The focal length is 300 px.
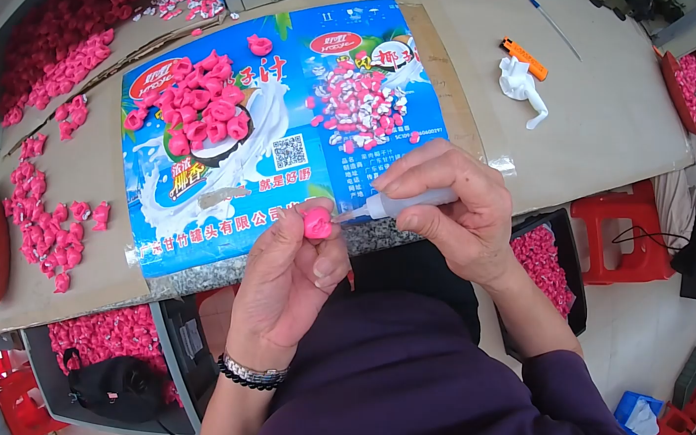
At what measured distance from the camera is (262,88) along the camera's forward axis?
1.060ft

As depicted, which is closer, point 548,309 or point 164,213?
point 548,309

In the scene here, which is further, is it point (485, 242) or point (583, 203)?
point (583, 203)

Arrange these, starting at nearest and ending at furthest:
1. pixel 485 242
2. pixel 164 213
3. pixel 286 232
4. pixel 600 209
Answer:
pixel 485 242
pixel 286 232
pixel 164 213
pixel 600 209

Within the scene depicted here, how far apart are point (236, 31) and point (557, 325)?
527mm

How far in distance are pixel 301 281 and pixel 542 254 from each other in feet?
3.574

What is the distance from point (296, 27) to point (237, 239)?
276 mm

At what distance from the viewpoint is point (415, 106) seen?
333mm

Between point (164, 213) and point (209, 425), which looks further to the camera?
point (164, 213)

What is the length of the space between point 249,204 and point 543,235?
1.149 metres

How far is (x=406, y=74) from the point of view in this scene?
334 mm

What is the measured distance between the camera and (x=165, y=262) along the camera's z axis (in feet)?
0.997

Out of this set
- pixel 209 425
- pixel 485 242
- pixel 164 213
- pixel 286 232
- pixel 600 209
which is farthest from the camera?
pixel 600 209

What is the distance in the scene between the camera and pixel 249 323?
22.3 cm

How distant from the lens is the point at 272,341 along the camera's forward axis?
0.757 feet

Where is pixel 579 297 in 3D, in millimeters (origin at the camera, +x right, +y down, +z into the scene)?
(976, 310, 965)

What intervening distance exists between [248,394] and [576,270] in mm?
1260

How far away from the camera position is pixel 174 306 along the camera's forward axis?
44.1 centimetres

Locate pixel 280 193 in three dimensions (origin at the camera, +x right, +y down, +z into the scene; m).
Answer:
(-0.071, -0.026, 0.315)

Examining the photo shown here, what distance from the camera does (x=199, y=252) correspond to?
30.7 cm

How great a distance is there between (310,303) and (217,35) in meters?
0.357

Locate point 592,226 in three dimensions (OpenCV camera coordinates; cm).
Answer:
(109.9, 1.5, 103.5)

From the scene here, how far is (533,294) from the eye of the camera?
24.1 cm
